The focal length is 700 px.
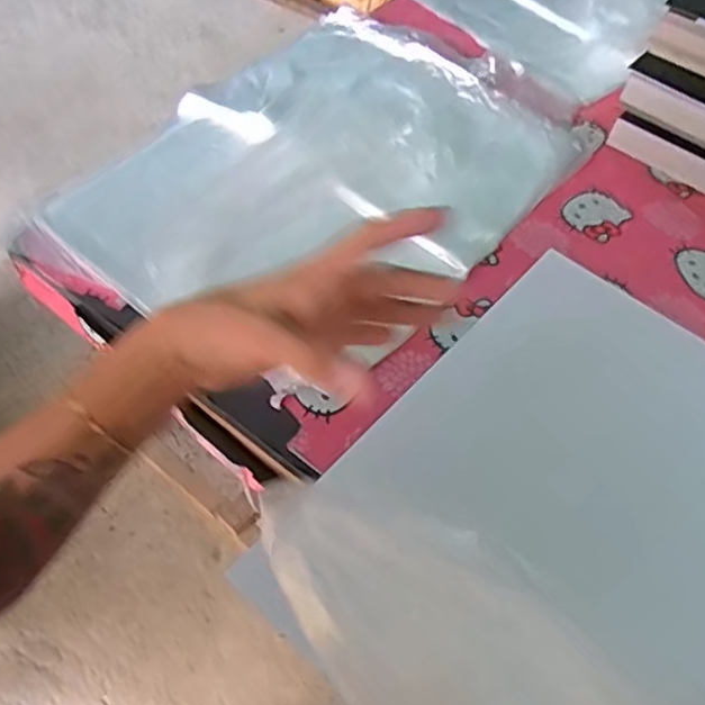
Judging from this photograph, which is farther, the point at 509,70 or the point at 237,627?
the point at 237,627

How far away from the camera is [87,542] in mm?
1466

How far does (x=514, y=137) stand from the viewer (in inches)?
36.83

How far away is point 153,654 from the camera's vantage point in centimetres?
138.2

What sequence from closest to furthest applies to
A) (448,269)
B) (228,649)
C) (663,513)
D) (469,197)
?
(663,513) < (448,269) < (469,197) < (228,649)

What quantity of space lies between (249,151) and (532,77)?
46.9 centimetres

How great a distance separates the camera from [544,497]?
2.078 feet

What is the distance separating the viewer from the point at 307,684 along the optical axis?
52.49 inches

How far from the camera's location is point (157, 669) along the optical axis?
1.374m

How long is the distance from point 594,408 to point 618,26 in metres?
0.732

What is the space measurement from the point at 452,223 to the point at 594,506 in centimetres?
36.7

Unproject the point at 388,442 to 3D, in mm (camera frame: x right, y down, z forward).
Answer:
(33, 84, 648)

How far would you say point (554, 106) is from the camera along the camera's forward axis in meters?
1.006

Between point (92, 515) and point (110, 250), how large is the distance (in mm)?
896

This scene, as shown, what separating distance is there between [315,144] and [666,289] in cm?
43.9

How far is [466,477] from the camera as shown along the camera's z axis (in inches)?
25.23

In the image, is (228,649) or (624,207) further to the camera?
(228,649)

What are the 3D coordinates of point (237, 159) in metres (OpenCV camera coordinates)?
(-0.133, -0.223, 0.805)

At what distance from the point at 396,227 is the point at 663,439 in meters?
0.398

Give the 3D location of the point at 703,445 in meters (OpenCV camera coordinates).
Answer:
(0.318, 0.085, 0.634)

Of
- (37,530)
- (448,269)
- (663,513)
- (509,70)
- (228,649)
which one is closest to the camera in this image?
(37,530)

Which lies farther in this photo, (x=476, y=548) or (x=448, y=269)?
(x=448, y=269)

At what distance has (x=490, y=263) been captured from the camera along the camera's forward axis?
812 mm
